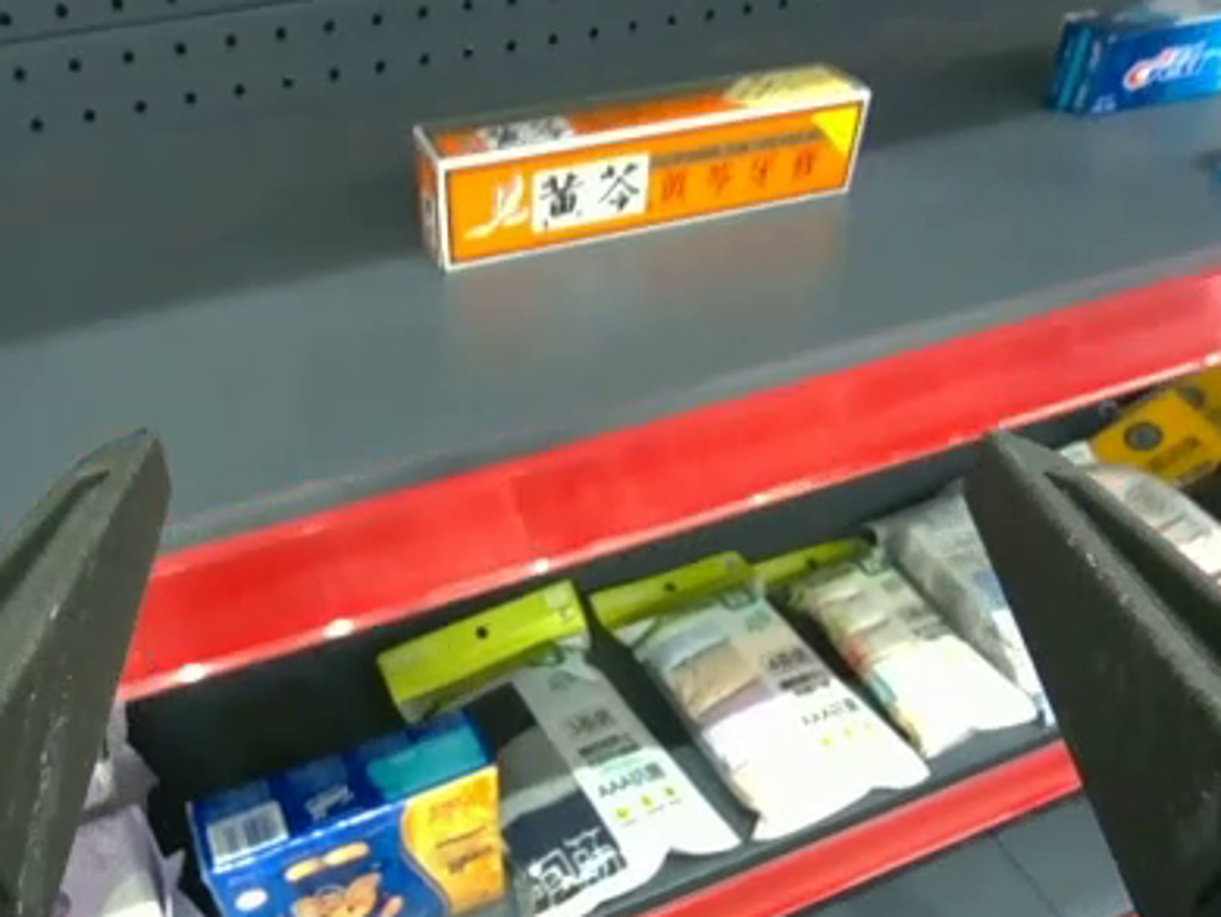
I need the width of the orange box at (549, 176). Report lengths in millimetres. 52 mm
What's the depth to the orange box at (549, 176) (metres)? 0.400 m
